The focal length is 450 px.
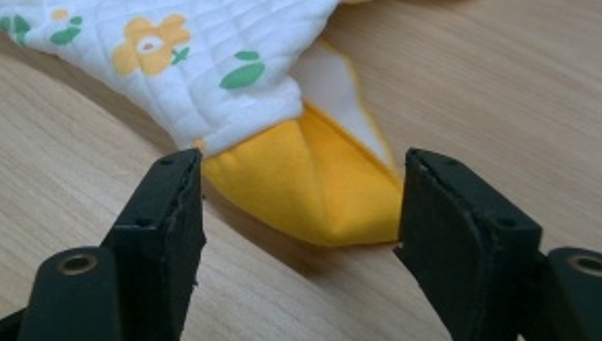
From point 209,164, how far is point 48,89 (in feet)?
0.290

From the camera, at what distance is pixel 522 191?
0.536 feet

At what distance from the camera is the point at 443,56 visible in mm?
200

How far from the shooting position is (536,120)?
0.598 ft

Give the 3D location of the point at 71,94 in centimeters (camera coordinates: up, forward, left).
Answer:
(3.1, 17.2, 9.2)

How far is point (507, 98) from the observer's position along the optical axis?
0.617 ft

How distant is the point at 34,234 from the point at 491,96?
178 mm

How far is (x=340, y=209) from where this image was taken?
127mm

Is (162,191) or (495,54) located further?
(495,54)

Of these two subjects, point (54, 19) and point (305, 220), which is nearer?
point (305, 220)

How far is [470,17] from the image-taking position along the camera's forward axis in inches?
8.51

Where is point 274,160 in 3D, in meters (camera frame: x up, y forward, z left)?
(0.003, 0.129, 0.008)

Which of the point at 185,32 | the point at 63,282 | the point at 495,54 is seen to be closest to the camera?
the point at 63,282

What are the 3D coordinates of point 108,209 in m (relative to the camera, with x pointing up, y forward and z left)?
(-0.013, 0.146, 0.064)

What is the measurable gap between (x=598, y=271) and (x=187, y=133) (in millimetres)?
107

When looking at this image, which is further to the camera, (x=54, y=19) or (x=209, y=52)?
(x=54, y=19)

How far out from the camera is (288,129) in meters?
0.130

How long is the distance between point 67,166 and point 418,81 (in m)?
0.141

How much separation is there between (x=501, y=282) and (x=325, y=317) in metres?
0.070

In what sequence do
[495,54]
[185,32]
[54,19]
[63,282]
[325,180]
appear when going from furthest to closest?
1. [495,54]
2. [54,19]
3. [185,32]
4. [325,180]
5. [63,282]

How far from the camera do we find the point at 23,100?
169 mm

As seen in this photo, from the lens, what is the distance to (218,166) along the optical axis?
0.440 feet

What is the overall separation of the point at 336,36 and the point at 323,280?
11.4 cm
